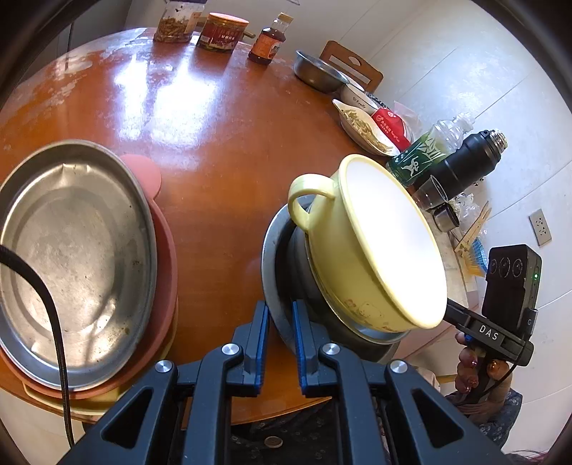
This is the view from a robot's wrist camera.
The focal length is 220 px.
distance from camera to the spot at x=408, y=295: 0.085 m
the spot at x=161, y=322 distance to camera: 0.094 m
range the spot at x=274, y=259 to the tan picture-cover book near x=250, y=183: Not in this picture
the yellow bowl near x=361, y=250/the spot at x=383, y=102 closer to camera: The yellow bowl near x=361, y=250
